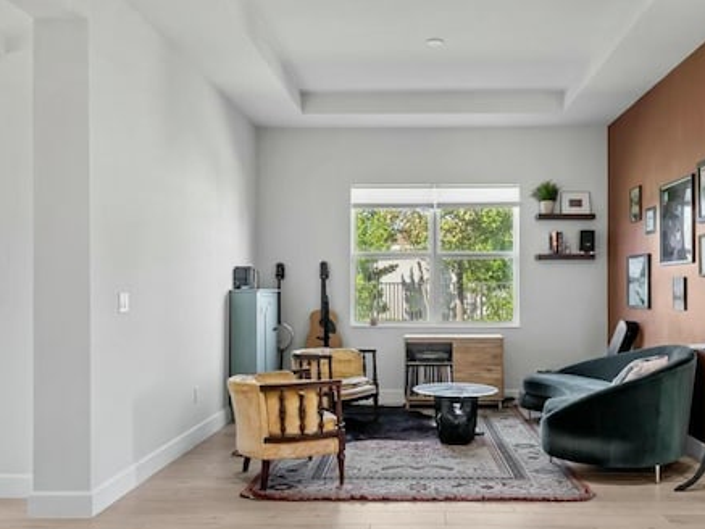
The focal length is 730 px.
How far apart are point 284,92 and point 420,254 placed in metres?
2.36

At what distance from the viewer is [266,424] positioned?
13.8 ft

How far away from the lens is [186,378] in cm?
540

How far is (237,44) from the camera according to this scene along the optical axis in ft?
16.5

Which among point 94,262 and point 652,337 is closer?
point 94,262

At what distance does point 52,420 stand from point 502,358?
4.42 m

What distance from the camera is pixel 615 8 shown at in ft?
15.5

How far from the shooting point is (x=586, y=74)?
19.5 ft

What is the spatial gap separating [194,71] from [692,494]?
14.6ft

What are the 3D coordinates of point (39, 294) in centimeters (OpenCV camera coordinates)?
(-161, 16, 391)

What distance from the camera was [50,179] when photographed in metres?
3.90

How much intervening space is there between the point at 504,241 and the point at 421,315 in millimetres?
1175

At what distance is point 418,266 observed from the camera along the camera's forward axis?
7762 millimetres

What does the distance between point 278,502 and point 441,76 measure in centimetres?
399

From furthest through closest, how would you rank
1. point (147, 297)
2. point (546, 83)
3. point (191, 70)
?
point (546, 83) → point (191, 70) → point (147, 297)

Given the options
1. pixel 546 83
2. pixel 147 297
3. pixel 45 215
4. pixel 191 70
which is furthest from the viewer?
pixel 546 83

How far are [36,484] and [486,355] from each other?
4364 millimetres

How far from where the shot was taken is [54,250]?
389cm

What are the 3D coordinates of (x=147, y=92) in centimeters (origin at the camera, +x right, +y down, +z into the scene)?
(-127, -107, 469)

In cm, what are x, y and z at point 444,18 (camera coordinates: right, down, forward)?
(64, -170, 504)

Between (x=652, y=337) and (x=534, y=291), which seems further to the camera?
(x=534, y=291)

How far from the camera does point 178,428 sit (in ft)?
17.1

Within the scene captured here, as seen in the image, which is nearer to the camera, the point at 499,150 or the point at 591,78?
the point at 591,78
